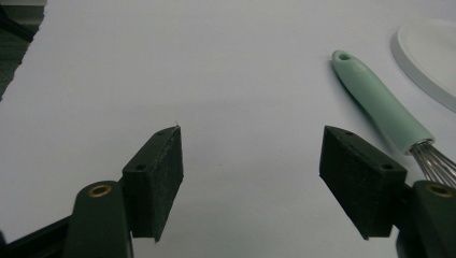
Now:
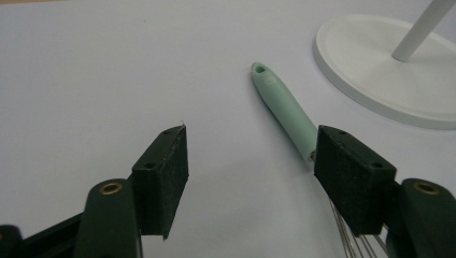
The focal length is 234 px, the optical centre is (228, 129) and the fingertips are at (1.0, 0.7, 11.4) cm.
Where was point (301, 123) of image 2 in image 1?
[398, 113]
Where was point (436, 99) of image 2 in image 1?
out of view
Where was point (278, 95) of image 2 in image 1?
[368, 83]
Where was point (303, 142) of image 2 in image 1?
[400, 133]
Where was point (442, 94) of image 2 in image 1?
out of view
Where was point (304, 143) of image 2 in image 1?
[402, 134]
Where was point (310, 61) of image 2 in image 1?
[389, 58]
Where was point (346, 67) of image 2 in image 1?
[431, 67]
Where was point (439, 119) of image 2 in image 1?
out of view
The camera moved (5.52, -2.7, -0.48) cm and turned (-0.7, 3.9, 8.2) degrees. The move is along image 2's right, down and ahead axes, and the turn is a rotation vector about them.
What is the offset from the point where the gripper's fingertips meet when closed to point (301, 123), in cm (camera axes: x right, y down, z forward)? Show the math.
In image 1: (398, 113)
Lens distortion: small
With the camera's turn undone = (398, 113) rotated by (0.7, -3.9, -8.2) degrees = (371, 89)
Shift in x = 371 − 301 = 70 px
Pixels from centre = 371 − 228 = 143 px
Depth = (focal length × move right − pixels from centre × move ahead) ÷ shift = (234 × 5.52 − 143 × (-0.48)) ÷ 70 = (1291.68 − (-68.64)) ÷ 70 = 1360.32 ÷ 70 = 19.4 cm
Right of the camera = (x − centre x) × depth ÷ focal length = (301 − 228) × 19.4 ÷ 234 = 6.1 cm
Down from the camera = (y − centre y) × depth ÷ focal length = (123 − 129) × 19.4 ÷ 234 = -0.5 cm
Offset = (right, down, depth) − fingertips = (6.1, -0.5, 19.4) − (1.0, 0.7, 11.4) = (5.1, -1.2, 8.0) cm
Between the fingers? no
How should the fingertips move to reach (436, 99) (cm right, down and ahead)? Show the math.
In image 1: out of view, so can't triangulate
Depth by eye ≈ 24.6 cm
Right of the camera ≈ 22.1 cm
Down from the camera ≈ -3.2 cm
Offset = (right, down, depth) − fingertips = (22.1, -3.2, 24.6) − (1.0, 0.7, 11.4) = (21.1, -3.9, 13.2) cm
Between the fingers? no
